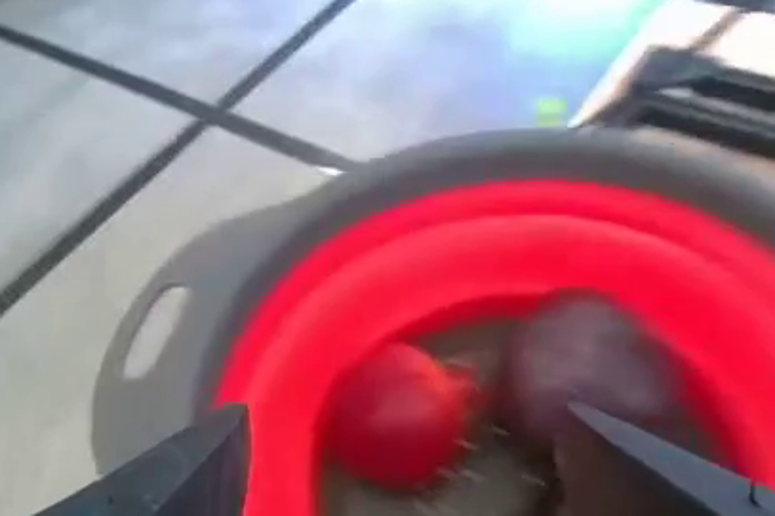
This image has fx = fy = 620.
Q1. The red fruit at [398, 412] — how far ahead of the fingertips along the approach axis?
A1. ~7.4cm

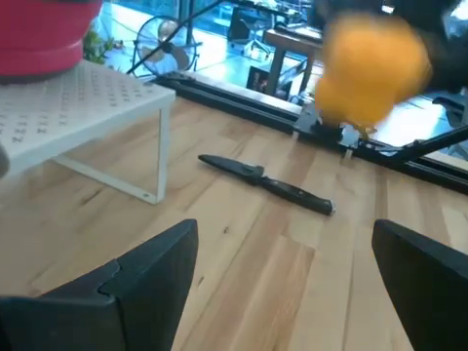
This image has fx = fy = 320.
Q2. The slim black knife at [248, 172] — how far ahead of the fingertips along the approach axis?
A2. ~33.1cm

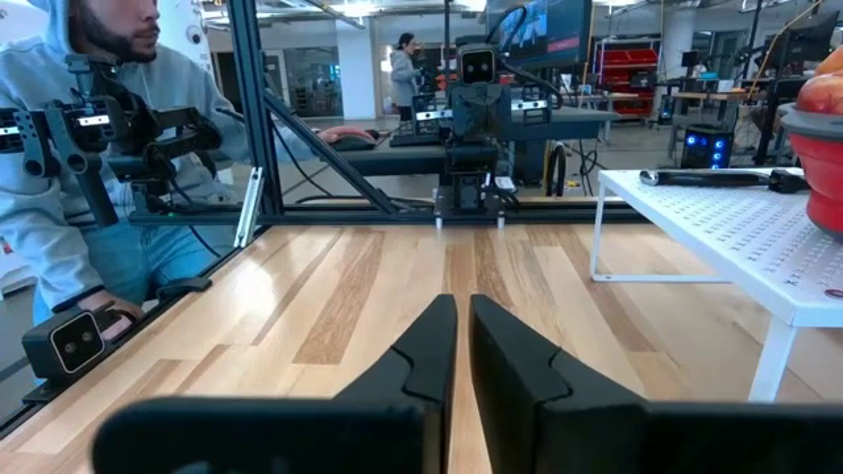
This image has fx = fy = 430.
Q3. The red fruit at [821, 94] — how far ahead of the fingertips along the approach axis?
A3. ~17.5cm

